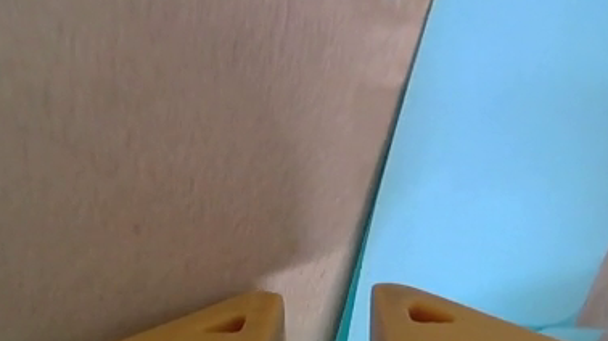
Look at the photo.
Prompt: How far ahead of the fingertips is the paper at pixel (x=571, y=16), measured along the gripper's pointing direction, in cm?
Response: 4.6 cm

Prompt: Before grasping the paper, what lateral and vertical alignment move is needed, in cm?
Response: right: 4.8 cm, then up: 3.0 cm

